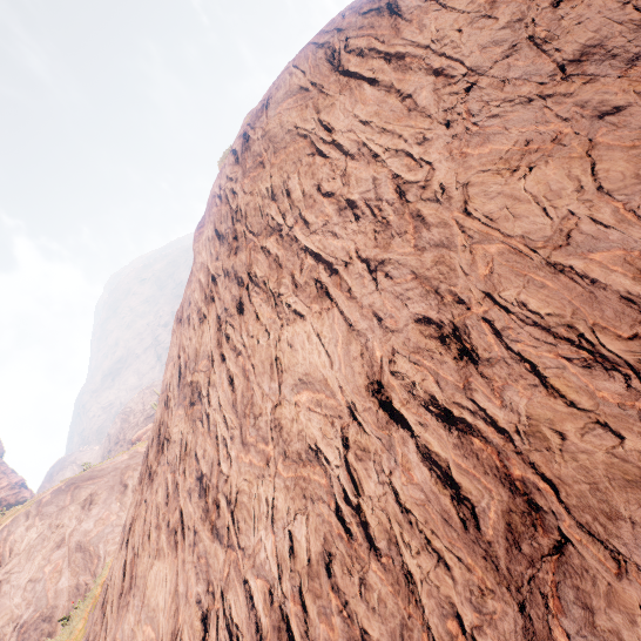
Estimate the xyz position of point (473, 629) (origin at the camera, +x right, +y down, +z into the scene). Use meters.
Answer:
(0.97, 1.96, 2.32)

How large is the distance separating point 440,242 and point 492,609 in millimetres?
2820

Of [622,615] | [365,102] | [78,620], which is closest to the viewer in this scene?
[622,615]

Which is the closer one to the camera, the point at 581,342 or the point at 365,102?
the point at 581,342

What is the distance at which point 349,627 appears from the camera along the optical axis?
9.52 ft

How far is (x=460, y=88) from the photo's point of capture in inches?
154

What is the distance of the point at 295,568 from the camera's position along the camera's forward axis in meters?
3.53

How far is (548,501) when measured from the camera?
7.55 ft

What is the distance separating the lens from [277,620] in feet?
11.3

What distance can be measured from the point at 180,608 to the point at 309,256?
481 cm

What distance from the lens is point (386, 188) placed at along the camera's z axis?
4150mm

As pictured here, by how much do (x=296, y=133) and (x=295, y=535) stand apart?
204 inches

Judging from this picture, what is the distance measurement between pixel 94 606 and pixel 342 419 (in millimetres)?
9404

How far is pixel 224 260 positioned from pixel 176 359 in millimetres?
3415

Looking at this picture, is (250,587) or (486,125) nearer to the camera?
(486,125)

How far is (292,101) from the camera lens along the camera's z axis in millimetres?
5762

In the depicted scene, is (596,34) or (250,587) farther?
(250,587)

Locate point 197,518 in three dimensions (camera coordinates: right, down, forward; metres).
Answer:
(-1.71, 2.76, 5.24)

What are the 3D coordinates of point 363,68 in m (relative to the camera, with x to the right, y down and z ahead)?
(0.55, -3.24, 4.88)

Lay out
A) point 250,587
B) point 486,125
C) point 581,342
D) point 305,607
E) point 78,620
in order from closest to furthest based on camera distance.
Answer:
point 581,342 < point 305,607 < point 486,125 < point 250,587 < point 78,620

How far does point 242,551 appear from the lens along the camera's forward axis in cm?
420

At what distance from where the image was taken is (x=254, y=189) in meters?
6.21

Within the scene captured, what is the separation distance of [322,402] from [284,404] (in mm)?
654
